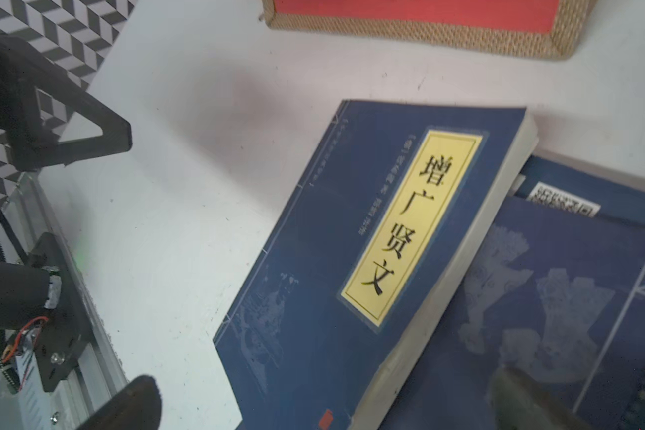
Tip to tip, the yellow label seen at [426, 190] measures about 0.09 metres.
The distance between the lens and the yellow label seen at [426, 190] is 0.15 metres.
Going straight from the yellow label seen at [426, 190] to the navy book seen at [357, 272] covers 0.05 metres.
